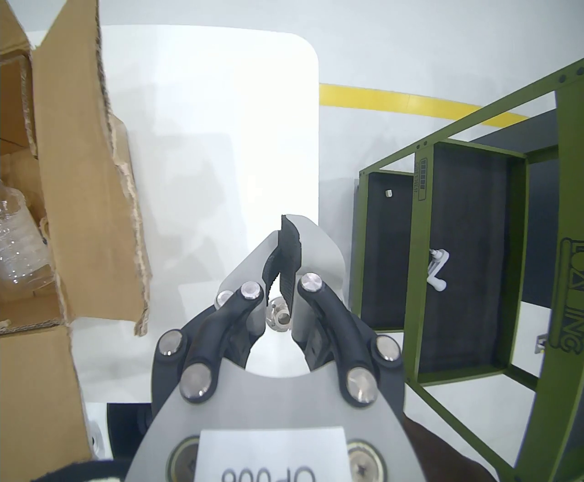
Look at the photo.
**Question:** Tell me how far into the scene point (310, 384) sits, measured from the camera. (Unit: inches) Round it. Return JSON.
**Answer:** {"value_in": 2}

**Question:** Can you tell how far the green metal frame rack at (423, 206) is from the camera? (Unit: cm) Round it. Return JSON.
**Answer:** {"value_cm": 55}

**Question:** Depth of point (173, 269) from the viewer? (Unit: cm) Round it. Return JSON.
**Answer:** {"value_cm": 33}

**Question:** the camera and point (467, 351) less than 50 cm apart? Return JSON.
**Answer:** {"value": false}

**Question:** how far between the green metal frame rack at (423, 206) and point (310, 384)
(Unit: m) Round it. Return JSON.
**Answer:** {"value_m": 0.62}

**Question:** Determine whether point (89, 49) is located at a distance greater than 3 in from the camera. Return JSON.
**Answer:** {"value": true}

